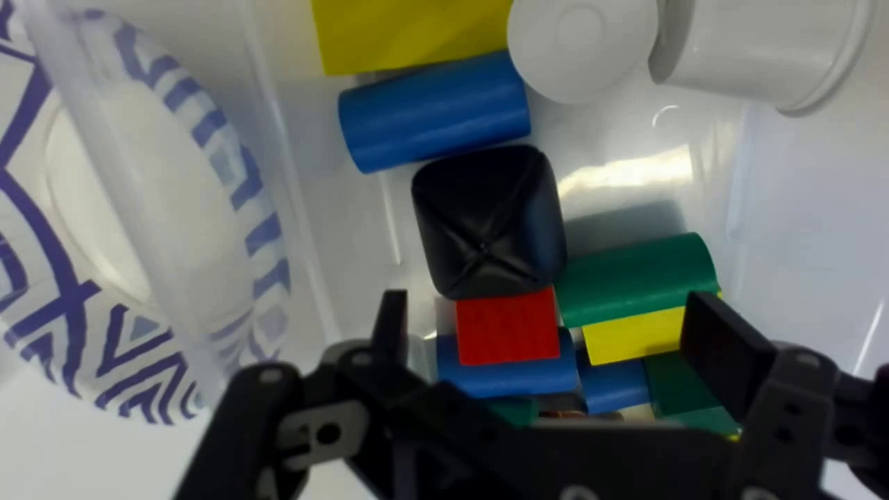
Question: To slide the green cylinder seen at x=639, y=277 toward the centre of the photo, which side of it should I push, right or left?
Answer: right

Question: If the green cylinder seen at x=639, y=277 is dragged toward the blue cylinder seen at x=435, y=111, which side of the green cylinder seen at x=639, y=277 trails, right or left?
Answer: right

